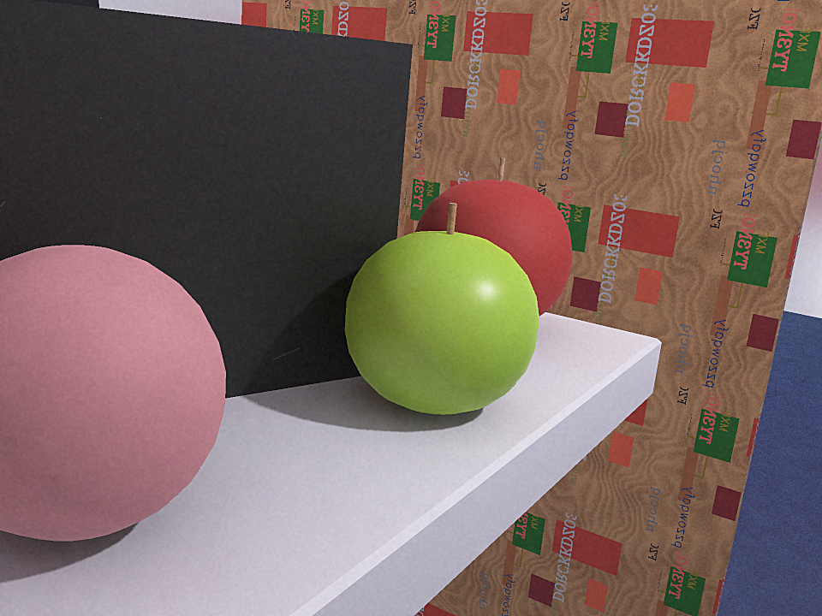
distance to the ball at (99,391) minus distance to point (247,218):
-10 centimeters
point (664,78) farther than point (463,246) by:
44 centimeters
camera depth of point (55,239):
23 centimeters
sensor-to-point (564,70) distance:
75 centimeters
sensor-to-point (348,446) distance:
25 centimeters
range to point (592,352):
36 centimeters
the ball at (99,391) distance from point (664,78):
64 centimeters
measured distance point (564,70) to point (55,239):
60 centimeters
